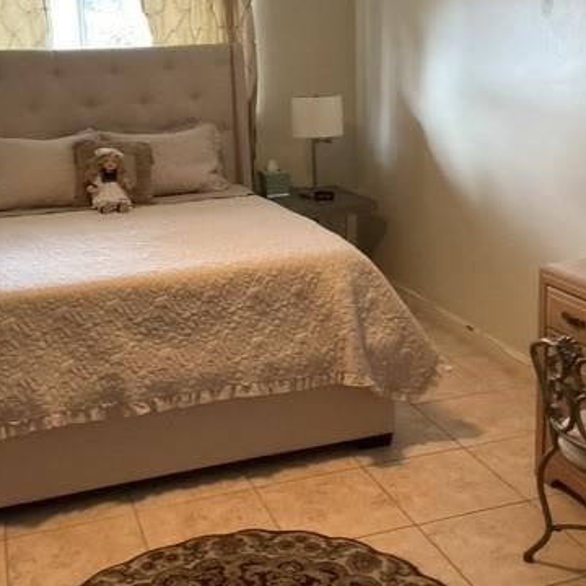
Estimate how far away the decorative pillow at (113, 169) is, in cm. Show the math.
Edge pixels: (75, 173), (152, 173)
Physical size ≈ 39.9 cm
Apparent size = 152 - 75 = 77 px
Focal length ≈ 870 px
Distance from the camera = focal length * physical size / apparent size = 870 * 39.9 / 77 = 450.8 cm
